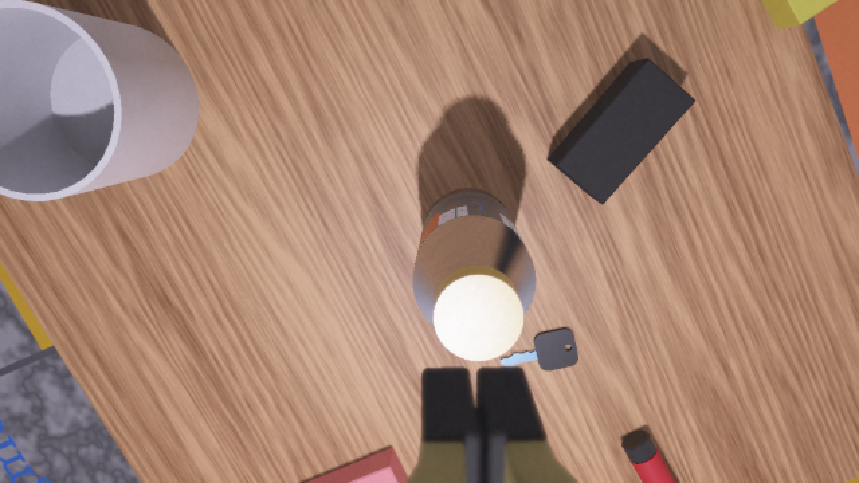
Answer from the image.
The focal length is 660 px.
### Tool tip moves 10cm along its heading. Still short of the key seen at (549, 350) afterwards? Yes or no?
yes

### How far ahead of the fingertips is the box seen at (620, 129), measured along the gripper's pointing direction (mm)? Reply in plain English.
Only counting the approach direction, the box seen at (620, 129) is forward of the fingertip plane by 213mm.

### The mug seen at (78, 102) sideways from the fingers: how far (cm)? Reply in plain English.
Relative to the jaws, the side-to-side position of the mug seen at (78, 102) is 19cm left.

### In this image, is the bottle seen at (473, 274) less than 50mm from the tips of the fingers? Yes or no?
no

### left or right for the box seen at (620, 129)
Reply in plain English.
In this image, the box seen at (620, 129) sits on the gripper's right.

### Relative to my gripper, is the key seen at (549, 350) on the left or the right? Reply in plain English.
Relative to the gripper, the key seen at (549, 350) is on the right.

